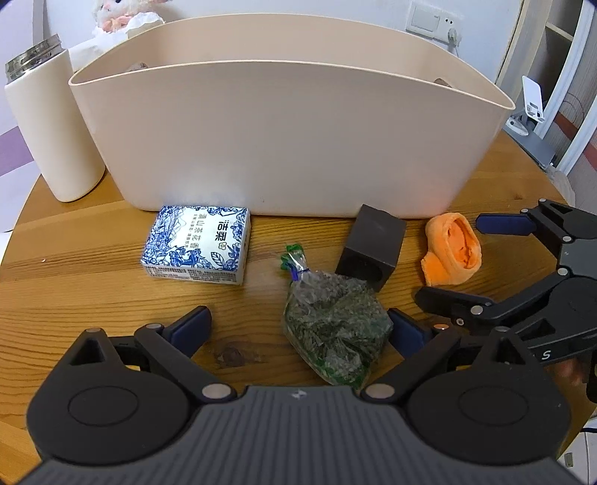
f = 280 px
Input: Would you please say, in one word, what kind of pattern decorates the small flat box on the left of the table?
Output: Floral
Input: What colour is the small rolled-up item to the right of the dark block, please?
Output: Orange
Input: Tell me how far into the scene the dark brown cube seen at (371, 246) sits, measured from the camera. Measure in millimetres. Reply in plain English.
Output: The camera is 151 mm from the dark brown cube seen at (371, 246).
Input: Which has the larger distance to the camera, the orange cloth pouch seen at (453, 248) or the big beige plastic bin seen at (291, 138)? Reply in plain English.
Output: Farther: the orange cloth pouch
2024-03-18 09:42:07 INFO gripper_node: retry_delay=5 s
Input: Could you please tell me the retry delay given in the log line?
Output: 5 s
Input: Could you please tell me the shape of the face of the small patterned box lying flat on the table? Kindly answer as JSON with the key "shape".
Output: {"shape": "rectangular"}
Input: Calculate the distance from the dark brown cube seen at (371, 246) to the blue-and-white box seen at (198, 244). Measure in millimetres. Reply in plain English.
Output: It comes to 98 mm.
